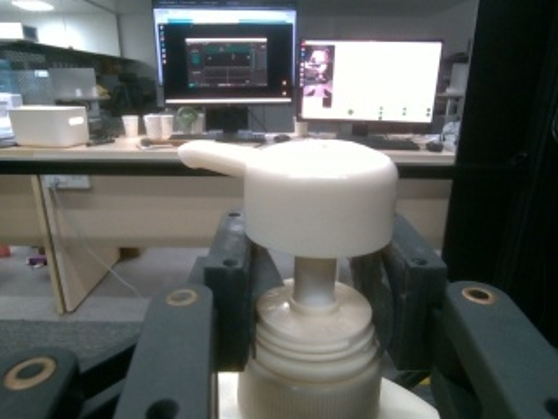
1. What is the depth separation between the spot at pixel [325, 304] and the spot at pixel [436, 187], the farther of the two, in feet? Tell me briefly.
By about 4.6 feet.
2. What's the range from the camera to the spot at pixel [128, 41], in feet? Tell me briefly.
Somewhere near 13.6 feet.
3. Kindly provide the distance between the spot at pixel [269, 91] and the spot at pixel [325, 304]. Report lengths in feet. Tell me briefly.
Close to 5.8 feet.
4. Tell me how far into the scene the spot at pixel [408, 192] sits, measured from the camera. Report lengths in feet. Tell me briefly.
It's roughly 5.0 feet from the lens.
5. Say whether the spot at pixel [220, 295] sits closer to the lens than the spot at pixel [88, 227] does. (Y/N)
Y
